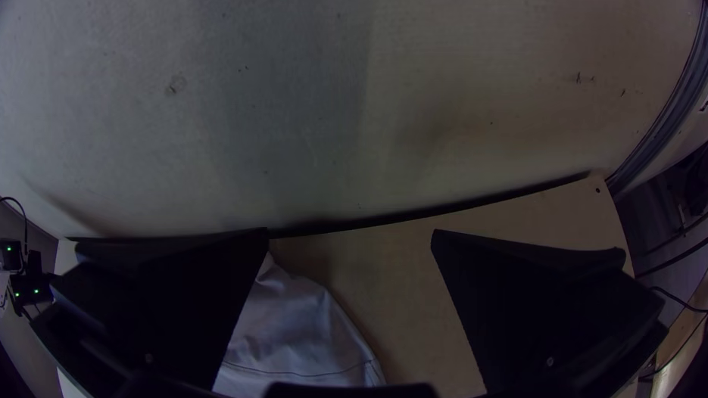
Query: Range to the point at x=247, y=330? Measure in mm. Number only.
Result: 215
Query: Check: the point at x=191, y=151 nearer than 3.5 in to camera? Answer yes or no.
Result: no
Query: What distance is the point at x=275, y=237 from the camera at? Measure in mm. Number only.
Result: 265
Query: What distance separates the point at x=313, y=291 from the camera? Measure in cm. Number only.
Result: 22.9
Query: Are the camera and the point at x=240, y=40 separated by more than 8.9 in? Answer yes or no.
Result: no
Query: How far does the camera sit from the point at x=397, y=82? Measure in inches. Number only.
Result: 4.9
